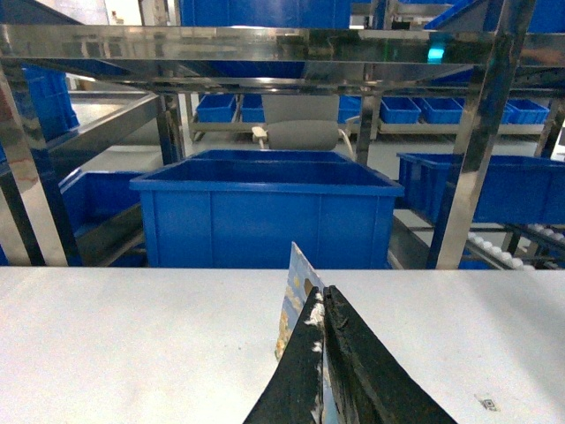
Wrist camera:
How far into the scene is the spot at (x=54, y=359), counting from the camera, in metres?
The camera is 0.411 metres from the spot at (x=54, y=359).
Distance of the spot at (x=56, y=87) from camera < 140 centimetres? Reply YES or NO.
YES
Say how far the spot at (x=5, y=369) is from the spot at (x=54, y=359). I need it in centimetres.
I'd say 4.8 centimetres.
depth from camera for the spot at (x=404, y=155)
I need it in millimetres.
Approximately 1167 millimetres.
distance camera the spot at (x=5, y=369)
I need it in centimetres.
The camera is 39.8 centimetres from the spot at (x=5, y=369).
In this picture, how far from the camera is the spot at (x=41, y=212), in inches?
The spot at (x=41, y=212) sits about 21.1 inches away.
